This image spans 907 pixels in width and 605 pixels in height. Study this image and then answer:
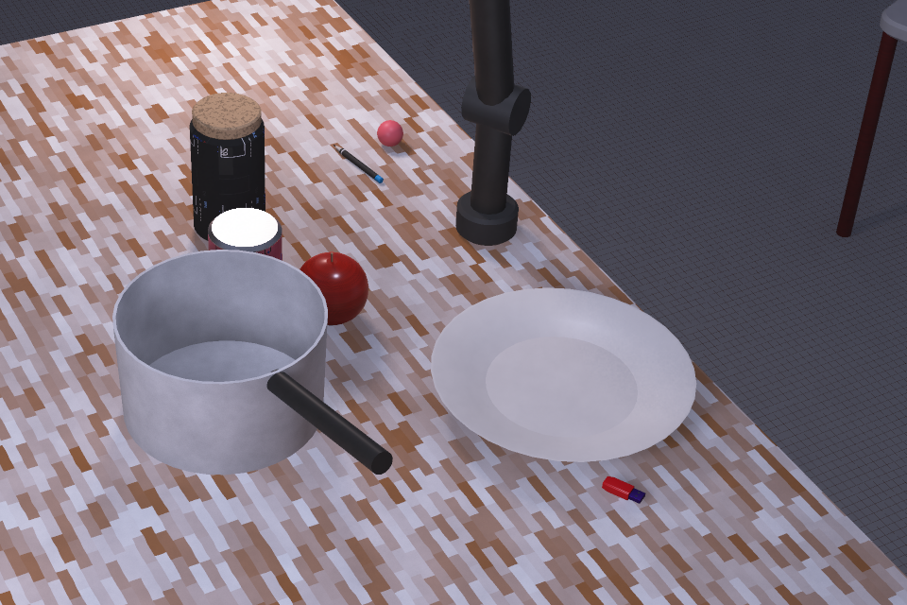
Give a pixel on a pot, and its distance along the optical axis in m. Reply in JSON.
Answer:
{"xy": [225, 340], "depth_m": 1.807}

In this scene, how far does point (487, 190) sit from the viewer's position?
1.932 m

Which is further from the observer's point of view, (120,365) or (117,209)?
(117,209)

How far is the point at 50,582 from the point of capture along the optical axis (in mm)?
1545

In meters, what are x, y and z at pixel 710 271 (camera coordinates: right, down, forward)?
(0.467, -0.056, 3.230)

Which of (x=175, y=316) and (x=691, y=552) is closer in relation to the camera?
(x=691, y=552)

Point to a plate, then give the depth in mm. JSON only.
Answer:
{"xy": [563, 374], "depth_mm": 1794}

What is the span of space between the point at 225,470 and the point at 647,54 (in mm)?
2362

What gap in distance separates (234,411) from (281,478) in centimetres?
9.0

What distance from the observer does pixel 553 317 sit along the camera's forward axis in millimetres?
1854

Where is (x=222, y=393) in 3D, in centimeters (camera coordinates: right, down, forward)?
(-20.7, 8.2, 159.5)

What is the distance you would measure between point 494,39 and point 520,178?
164.6 cm

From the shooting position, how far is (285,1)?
2367 millimetres

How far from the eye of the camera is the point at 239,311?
178.5cm

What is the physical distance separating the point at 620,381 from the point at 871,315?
4.859 feet

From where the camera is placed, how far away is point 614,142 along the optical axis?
354.9 cm

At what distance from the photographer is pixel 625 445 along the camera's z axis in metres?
1.696

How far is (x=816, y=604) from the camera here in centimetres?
157.5
